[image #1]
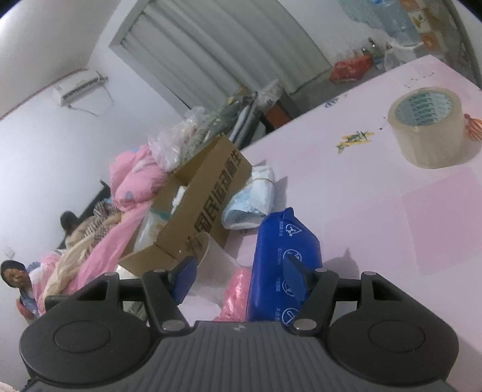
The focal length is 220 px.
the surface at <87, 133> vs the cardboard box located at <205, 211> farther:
The surface at <87, 133>
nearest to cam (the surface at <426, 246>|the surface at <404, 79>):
The surface at <426, 246>
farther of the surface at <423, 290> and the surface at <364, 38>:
The surface at <364, 38>
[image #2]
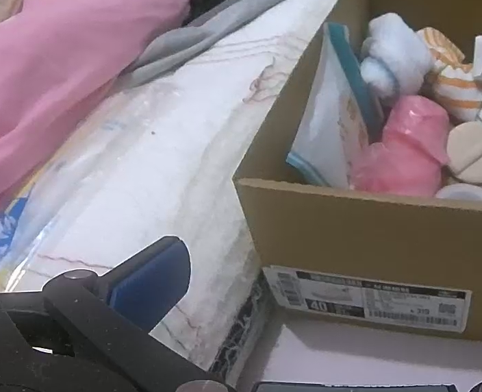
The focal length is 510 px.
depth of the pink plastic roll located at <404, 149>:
321 millimetres
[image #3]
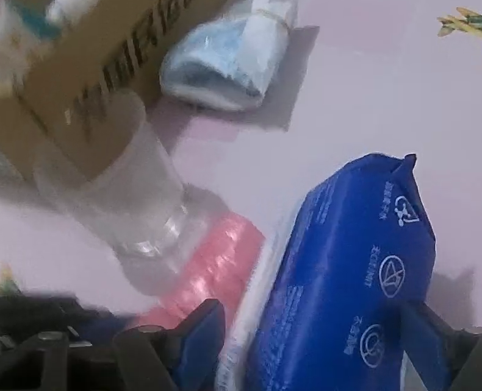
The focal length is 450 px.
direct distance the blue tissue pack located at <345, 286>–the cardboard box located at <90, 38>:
244 millimetres
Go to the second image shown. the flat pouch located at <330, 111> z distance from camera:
292 millimetres
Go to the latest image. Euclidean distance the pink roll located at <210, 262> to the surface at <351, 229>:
98 millimetres
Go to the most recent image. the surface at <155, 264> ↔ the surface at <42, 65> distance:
139 millimetres
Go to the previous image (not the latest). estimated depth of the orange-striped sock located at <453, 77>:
370 millimetres
